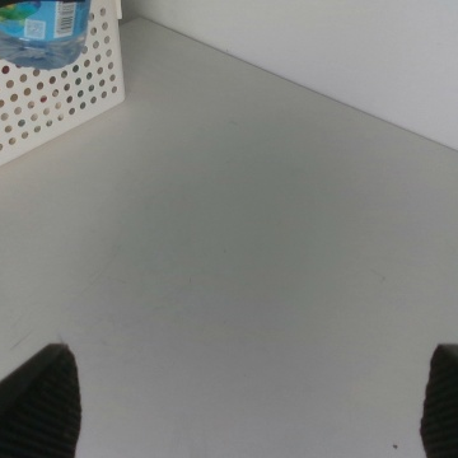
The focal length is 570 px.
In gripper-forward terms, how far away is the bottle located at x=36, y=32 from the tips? Approximately 25 cm.
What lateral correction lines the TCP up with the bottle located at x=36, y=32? From here, 12 cm left.
